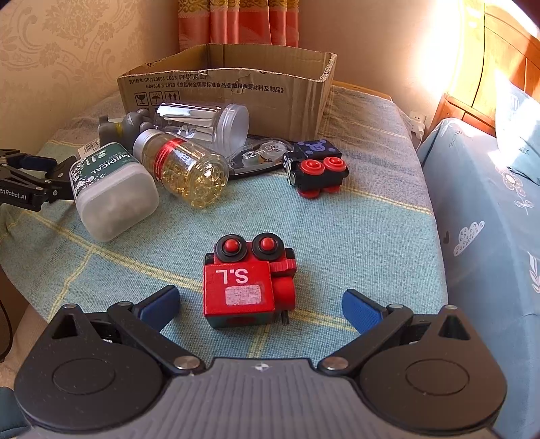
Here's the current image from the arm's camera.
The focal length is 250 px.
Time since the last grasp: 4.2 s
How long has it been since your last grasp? It has been 4.2 seconds since my last grasp.
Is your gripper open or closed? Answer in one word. Open
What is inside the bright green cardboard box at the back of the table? The box at the back is brown, not green, and its contents can't be made out from here.
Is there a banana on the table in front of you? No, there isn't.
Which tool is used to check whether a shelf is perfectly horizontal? A spirit level
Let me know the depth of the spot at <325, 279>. 0.162 metres
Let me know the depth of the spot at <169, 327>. 0.137 metres
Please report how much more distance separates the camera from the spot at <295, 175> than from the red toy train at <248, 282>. 0.066 metres
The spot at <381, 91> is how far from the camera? 0.933 metres
